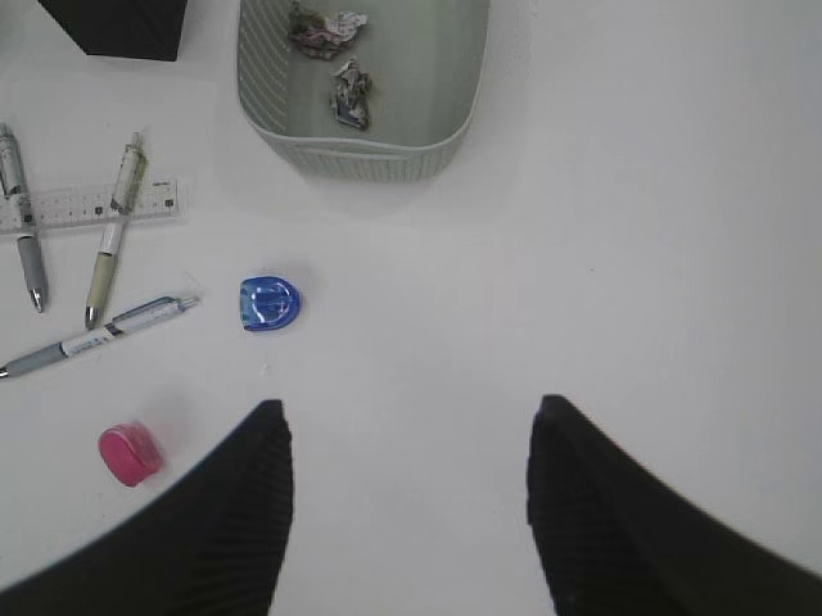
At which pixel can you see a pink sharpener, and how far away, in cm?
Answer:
(127, 452), 40 centimetres
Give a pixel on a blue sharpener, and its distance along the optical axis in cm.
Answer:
(267, 303), 44 centimetres
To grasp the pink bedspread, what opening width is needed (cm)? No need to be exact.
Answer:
I'd need a view that shows the pink bedspread, and this one doesn't.
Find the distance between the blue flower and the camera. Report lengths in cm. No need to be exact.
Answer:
There isn't a blue flower in this view.
